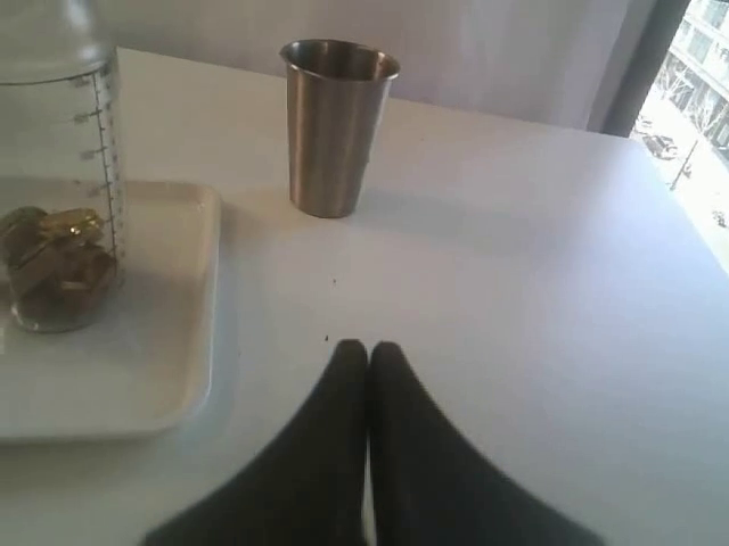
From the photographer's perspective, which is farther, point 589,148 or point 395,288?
point 589,148

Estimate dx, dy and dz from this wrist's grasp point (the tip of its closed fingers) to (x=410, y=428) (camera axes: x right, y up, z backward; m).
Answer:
(0.005, 0.007, 0.038)

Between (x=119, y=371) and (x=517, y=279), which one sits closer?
(x=119, y=371)

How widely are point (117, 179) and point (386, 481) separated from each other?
272 mm

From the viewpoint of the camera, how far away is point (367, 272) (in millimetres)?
417

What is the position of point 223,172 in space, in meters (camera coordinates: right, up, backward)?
(-0.127, 0.069, -0.513)

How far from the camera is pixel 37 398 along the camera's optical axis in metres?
0.289

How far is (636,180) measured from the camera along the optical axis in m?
0.624

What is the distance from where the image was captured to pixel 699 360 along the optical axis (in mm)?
384

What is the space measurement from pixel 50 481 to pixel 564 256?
390 millimetres

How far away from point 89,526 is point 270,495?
22.5 centimetres

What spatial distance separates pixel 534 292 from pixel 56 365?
31.9cm

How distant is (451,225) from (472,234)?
20mm

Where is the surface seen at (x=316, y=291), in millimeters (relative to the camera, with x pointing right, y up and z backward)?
(-32, -30, -390)

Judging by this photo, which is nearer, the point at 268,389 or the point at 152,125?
the point at 268,389

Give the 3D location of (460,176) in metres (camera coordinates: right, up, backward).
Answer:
(0.100, 0.073, -0.575)

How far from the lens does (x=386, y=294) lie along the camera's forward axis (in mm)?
398

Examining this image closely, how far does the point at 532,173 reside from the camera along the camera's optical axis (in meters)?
0.603

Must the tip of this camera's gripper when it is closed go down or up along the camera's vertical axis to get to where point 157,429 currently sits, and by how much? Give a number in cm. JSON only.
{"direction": "down", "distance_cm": 5.6}

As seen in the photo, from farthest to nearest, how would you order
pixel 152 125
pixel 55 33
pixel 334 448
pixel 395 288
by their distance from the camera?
1. pixel 152 125
2. pixel 395 288
3. pixel 55 33
4. pixel 334 448

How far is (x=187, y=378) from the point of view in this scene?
308mm

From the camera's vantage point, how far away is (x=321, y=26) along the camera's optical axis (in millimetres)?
705

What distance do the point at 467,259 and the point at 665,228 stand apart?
0.225 meters

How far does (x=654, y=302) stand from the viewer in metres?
0.433

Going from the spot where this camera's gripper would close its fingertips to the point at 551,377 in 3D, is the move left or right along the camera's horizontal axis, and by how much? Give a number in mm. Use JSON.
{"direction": "right", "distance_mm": 116}

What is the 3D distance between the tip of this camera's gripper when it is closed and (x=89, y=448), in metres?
0.209

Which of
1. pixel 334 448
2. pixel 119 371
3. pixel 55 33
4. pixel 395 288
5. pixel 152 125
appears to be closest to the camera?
pixel 334 448
